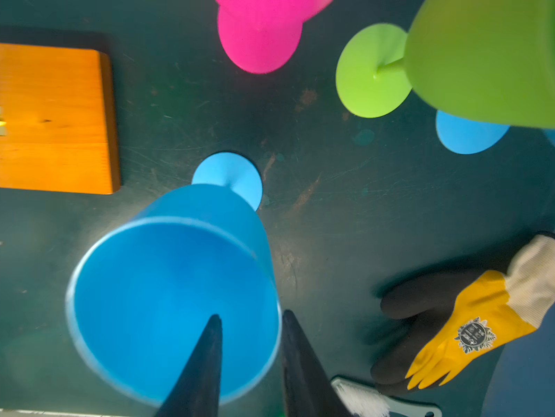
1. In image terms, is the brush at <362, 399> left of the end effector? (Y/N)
N
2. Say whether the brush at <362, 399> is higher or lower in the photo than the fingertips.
lower
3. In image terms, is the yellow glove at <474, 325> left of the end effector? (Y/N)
N
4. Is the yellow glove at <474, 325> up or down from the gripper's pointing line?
down
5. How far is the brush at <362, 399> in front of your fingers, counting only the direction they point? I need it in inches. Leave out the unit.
4.1
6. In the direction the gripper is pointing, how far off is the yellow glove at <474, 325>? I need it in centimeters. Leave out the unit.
11.3
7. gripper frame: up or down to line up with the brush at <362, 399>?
down
